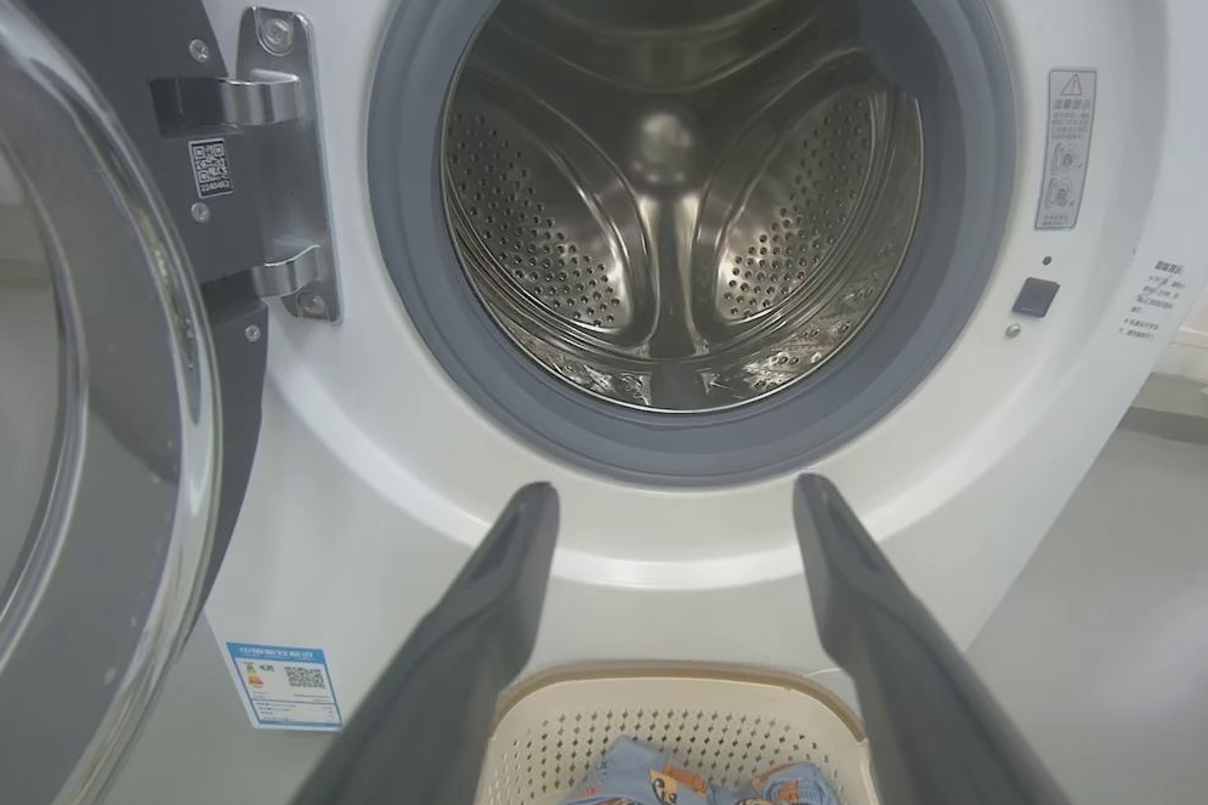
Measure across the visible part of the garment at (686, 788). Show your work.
Real size ≈ 19.1 cm
Edges: (580, 788), (831, 788)
Size in pixels = 831 − 580 = 251 px
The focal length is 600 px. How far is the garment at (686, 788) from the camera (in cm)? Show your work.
Distance = focal length × real size / size in pixels = 600 × 19.1 / 251 = 45.7 cm
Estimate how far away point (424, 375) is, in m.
0.340
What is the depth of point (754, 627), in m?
0.464
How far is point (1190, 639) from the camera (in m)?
0.835
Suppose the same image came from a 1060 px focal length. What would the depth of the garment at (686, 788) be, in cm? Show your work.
Distance = focal length × real size / size in pixels = 1060 × 19.1 / 251 = 80.7 cm
